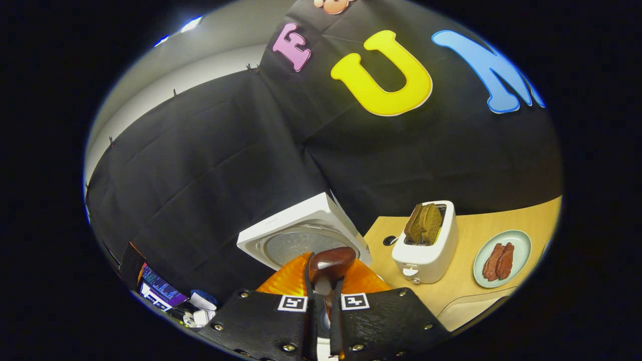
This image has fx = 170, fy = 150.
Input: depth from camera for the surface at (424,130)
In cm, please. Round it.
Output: About 35 centimeters.
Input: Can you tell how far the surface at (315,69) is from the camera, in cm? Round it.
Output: About 50 centimeters.
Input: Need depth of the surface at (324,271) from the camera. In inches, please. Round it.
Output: About 3 inches.
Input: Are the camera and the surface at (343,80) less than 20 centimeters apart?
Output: No.
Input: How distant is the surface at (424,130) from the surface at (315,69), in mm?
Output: About 498 millimeters.
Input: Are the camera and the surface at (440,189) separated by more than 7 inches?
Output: Yes.
